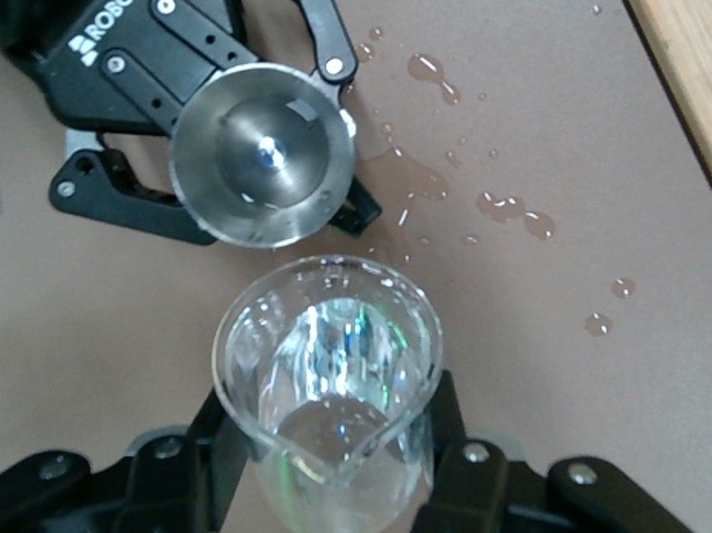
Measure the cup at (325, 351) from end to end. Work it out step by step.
True size ≈ 6.8 cm
Opposite edges: (285, 265), (400, 512)
Apparent size = √((400 − 285)² + (512 − 265)²) = 272 px
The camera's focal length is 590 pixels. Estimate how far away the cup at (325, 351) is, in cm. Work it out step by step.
Depth = focal length × true size ÷ apparent size = 590 × 6.8 ÷ 272 = 14.8 cm
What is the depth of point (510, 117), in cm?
27.5
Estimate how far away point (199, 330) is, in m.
0.31
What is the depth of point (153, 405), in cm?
32.3
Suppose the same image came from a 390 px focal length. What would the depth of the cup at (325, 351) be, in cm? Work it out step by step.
Depth = focal length × true size ÷ apparent size = 390 × 6.8 ÷ 272 = 9.8 cm
